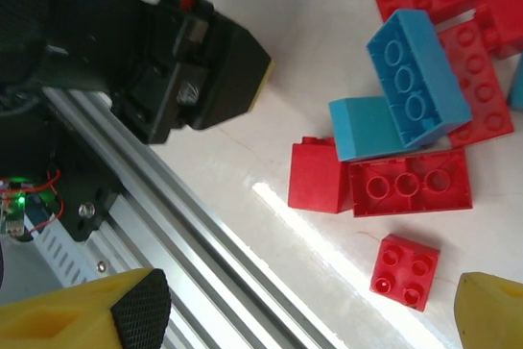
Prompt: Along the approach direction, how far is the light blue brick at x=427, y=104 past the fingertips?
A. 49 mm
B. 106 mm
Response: B. 106 mm

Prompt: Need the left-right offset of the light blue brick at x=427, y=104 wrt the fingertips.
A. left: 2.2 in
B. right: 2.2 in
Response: B. right: 2.2 in

